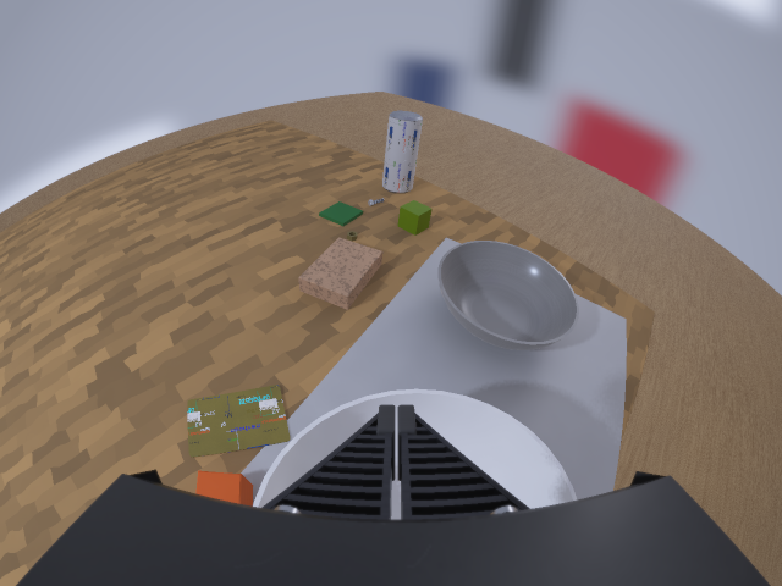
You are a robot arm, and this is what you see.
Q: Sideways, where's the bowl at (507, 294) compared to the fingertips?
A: 13.1 centimeters right.
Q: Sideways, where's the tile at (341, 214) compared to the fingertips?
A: 8.0 centimeters left.
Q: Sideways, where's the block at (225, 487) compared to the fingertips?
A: 11.0 centimeters left.
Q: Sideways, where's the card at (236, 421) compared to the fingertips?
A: 12.9 centimeters left.
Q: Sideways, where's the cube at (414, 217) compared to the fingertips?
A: 2.4 centimeters right.
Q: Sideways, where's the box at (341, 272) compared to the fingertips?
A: 5.9 centimeters left.
